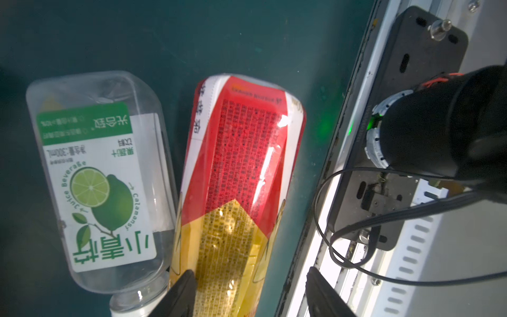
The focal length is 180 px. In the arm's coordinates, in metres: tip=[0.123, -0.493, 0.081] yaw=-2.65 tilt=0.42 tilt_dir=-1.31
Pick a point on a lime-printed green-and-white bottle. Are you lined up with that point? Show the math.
Lime-printed green-and-white bottle: pixel (97, 118)
Going straight down, the gripper lands at: (247, 274)
Gap right in the picture ≈ -0.087 m
Gap up in the picture ≈ 0.082 m
Picture right, in the arm's axes = (cos(yaw), sin(yaw)) = (cos(-2.65), sin(-2.65)) = (-0.882, -0.472)
Picture up, in the arm's axes = (-sin(yaw), cos(yaw)) = (0.472, -0.882)
Move = gap right × picture right + gap up × picture up = -0.087 × (-0.882, -0.472) + 0.082 × (0.472, -0.882) = (0.115, -0.031) m
Goal = tip + move = (0.123, -0.493) + (0.115, -0.031) = (0.238, -0.524) m
Length of the move = √(0.115² + (-0.031)²) = 0.119 m
Lined up (within 0.02 m)? 0.119 ≥ 0.02, so no
